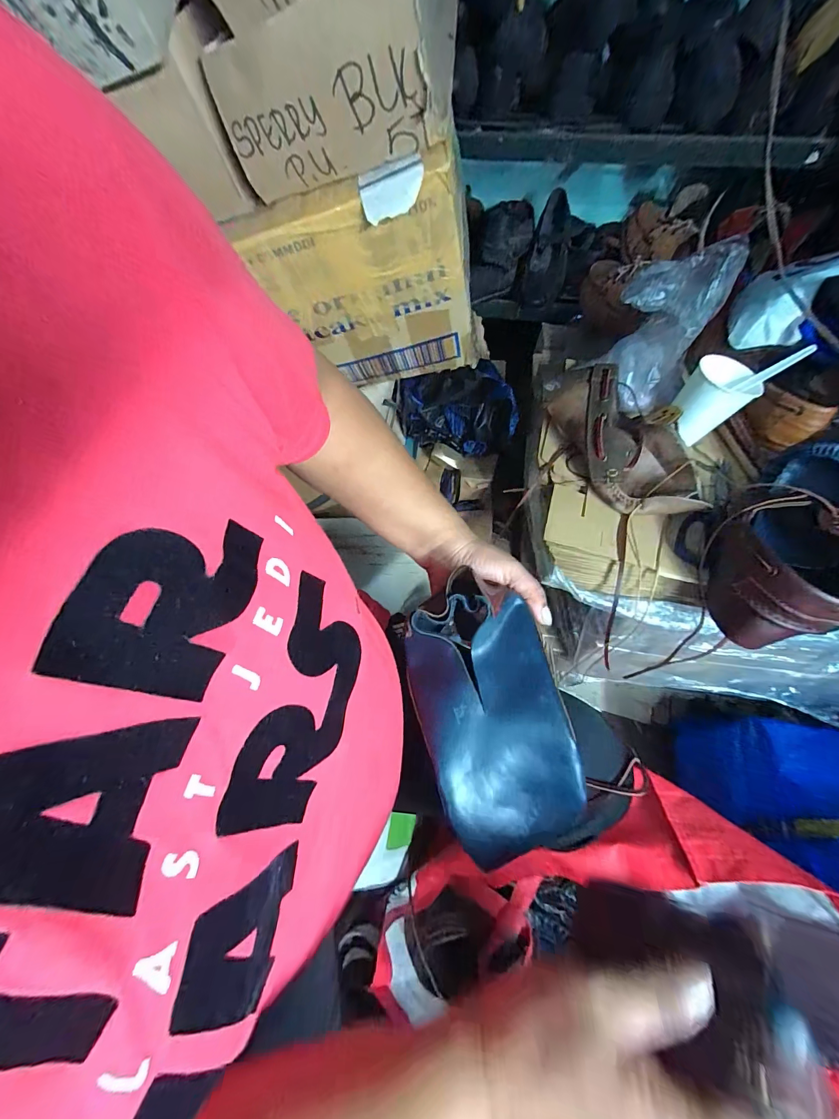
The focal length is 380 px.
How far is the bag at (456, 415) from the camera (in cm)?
57.7
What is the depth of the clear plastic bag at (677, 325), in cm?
46.5
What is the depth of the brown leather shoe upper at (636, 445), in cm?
44.4
